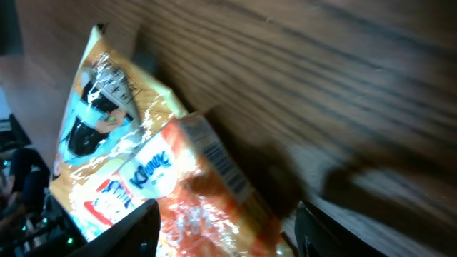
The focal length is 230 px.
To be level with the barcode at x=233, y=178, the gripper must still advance 0.016 metres.
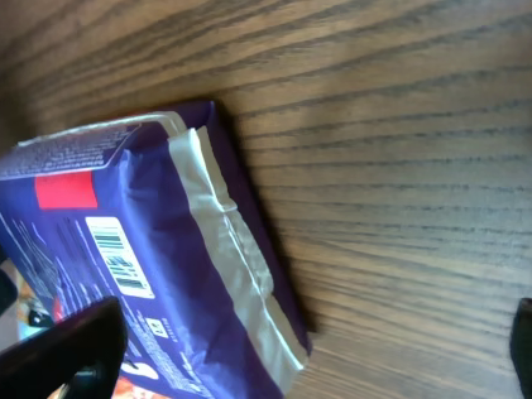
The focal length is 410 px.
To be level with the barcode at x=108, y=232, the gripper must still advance 0.049 metres.
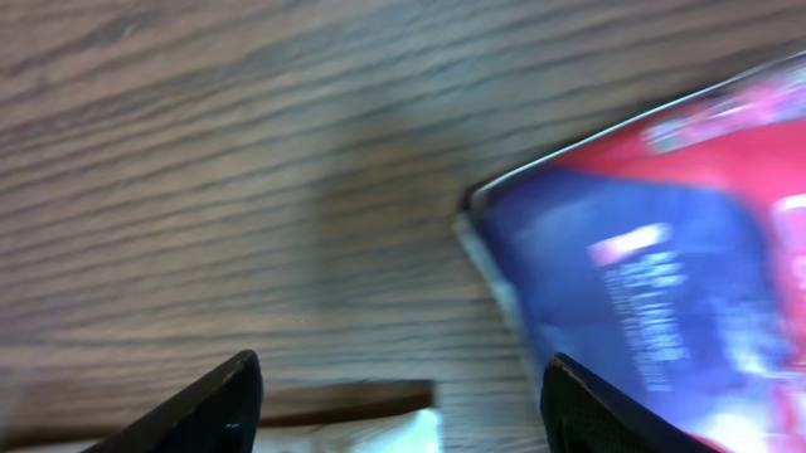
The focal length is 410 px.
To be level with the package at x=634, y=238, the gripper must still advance 0.022 metres.
